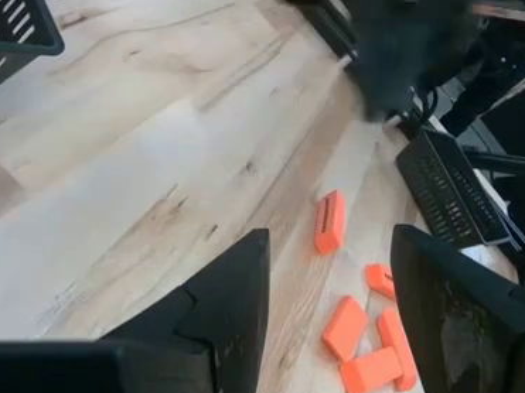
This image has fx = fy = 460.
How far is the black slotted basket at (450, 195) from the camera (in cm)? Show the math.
Real size: about 14.1 cm
Opposite edges: (418, 134), (475, 243)
Apparent size = sqrt((475 - 418)^2 + (243 - 134)^2) = 123 px
Distance = focal length * real size / apparent size = 460 * 14.1 / 123 = 52.7 cm
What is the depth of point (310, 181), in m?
0.410
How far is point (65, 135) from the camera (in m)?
0.254
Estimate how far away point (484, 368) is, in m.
0.066
